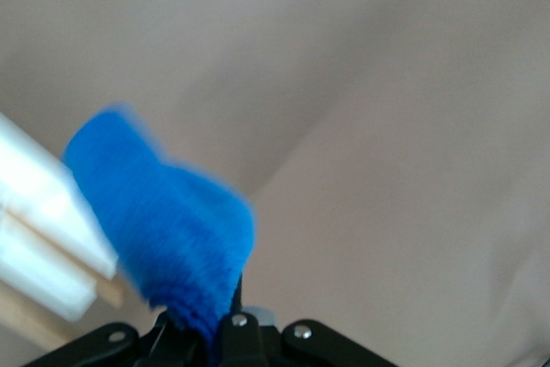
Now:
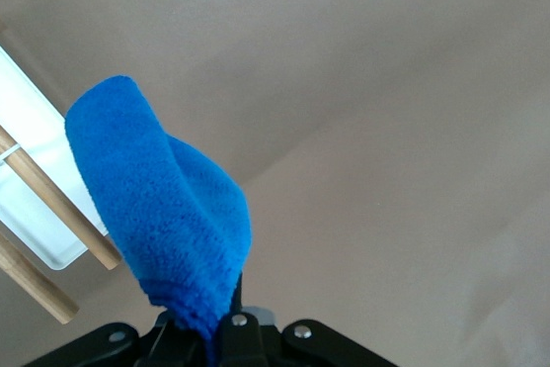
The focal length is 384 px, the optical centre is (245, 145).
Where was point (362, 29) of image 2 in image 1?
[337, 27]
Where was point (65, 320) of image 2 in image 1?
out of view
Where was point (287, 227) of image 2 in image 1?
[288, 230]
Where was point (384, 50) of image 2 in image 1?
[361, 45]
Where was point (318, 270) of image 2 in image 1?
[325, 269]
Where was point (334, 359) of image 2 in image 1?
on the gripper
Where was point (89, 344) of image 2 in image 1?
on the gripper
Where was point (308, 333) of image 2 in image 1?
on the gripper
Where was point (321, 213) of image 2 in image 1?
[320, 212]
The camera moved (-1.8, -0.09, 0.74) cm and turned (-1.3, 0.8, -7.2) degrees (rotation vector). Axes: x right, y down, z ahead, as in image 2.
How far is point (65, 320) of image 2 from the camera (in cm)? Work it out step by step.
Match in image 1: out of view, so can't triangulate
Estimated depth ~ 27.6 cm
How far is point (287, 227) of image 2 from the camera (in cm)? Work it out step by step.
Match in image 1: (288, 230)
Lens distortion: small
Corrected for the turn = (288, 230) rotated by (1.3, -0.8, 7.2) degrees = (272, 225)
Disparity in x = 272 - 287 = -15 px
Pixels from centre = 272 - 245 = 27 px
Depth = (focal length * move right - pixels from centre * move ahead) / disparity = (384 * (-1.8) - 27 * 0.74) / (-15) = (-691.2 - 19.98) / (-15) = -711.18 / (-15) = 47.4 cm
